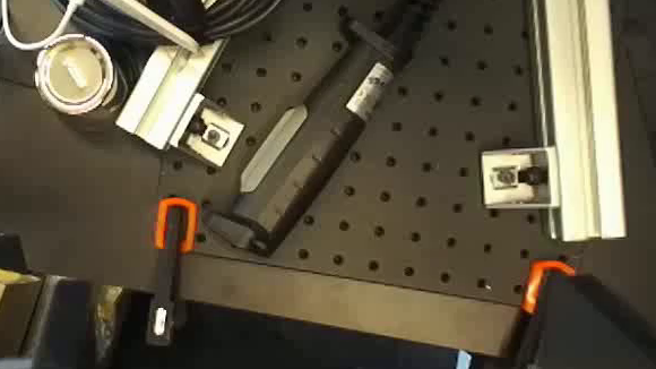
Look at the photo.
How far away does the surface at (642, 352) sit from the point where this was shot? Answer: 13.4 cm
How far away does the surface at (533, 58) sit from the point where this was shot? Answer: 62.5 cm
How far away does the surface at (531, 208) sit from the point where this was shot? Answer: 62.6 cm
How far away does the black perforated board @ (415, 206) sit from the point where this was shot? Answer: 62.2 cm
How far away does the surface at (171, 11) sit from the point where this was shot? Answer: 50.1 cm
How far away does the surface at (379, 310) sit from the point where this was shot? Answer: 62.5 cm
